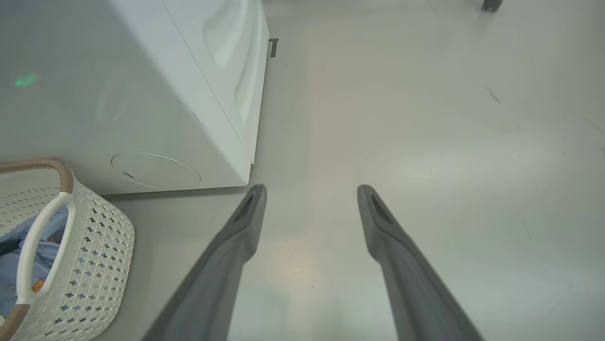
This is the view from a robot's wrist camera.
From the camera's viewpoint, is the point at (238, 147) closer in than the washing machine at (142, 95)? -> No
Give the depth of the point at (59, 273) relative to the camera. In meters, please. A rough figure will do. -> The point at (59, 273) sits about 0.22 meters away.
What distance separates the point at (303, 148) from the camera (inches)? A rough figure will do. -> Close to 17 inches.
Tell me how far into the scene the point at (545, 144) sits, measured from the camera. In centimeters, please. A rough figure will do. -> Depth: 37 centimeters.
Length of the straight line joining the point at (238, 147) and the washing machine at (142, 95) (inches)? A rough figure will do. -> Somewhere around 6 inches.
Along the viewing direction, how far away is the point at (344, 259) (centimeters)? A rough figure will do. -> Its depth is about 32 centimeters.
